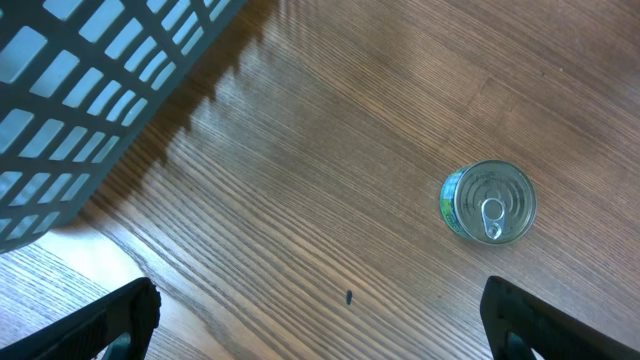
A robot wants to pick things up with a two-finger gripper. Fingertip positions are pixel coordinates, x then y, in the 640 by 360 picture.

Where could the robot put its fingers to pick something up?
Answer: [[477, 154], [480, 250]]

